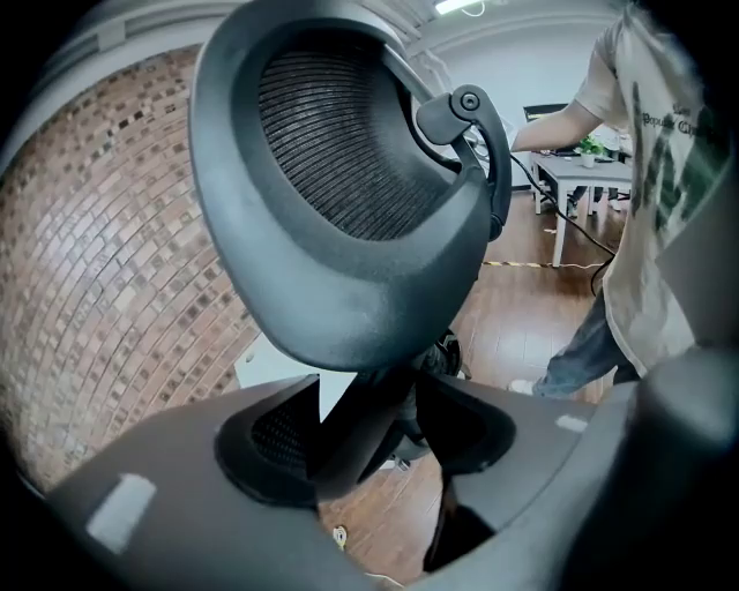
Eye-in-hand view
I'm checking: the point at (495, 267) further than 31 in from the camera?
Yep.
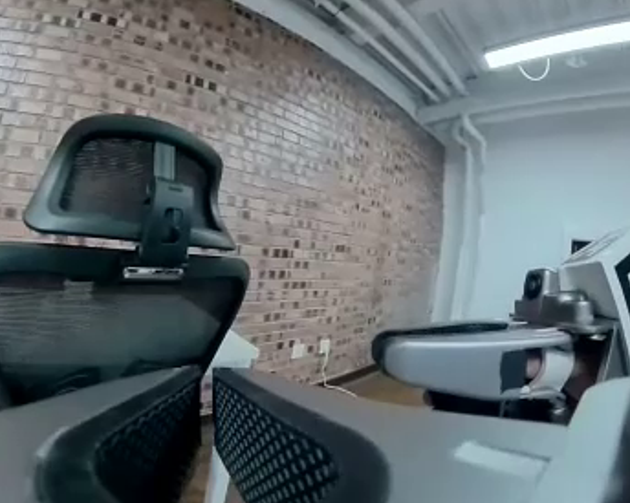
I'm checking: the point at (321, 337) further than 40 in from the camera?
Yep.
